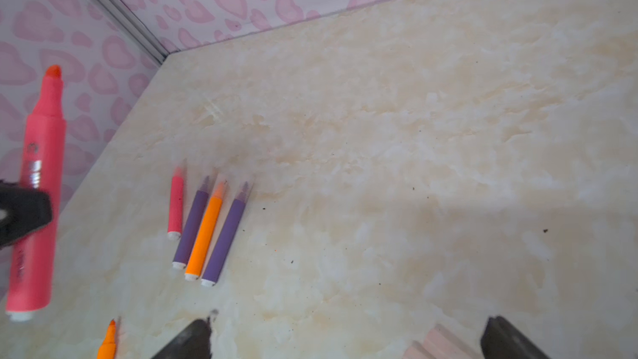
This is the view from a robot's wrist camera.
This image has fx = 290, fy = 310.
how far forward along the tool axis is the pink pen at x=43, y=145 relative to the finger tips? About 76 mm
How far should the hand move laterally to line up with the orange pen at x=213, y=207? Left 168 mm
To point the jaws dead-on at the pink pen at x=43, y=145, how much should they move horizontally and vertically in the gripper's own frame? Left 153 mm, then up 33 mm
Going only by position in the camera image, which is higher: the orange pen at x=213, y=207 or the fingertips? The orange pen at x=213, y=207
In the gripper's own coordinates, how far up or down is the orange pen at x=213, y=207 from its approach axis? Down 118 mm
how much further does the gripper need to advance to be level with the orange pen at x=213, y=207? About 252 mm
